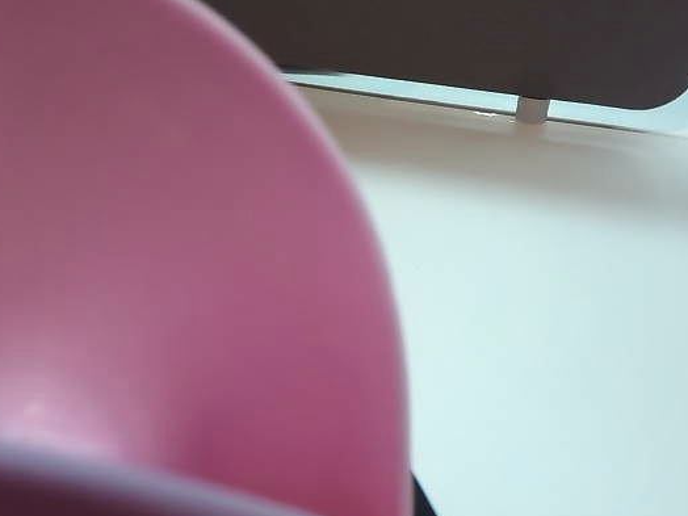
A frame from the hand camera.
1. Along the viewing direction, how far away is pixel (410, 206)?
0.390 metres
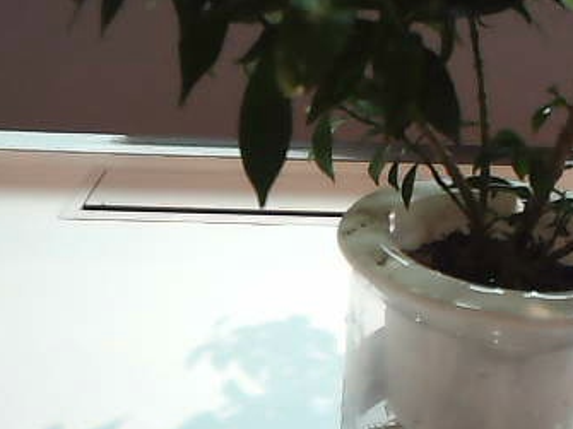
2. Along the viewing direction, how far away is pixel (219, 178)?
0.695 metres
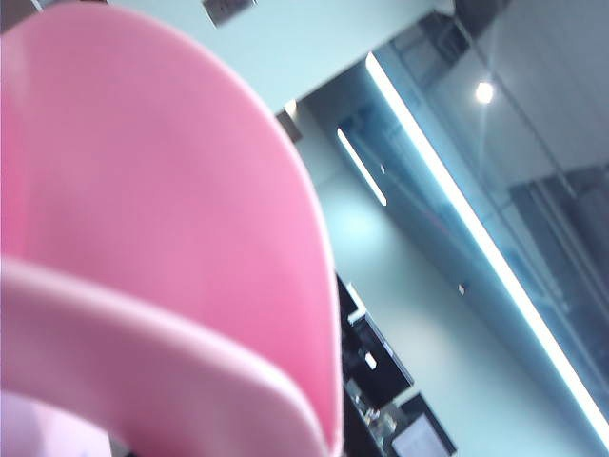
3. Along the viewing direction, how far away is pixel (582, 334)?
3.804 metres
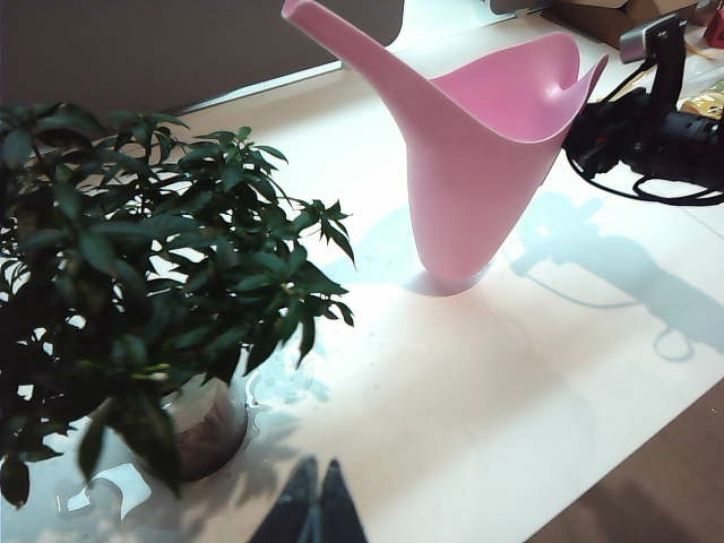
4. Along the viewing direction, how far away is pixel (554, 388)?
0.513 metres
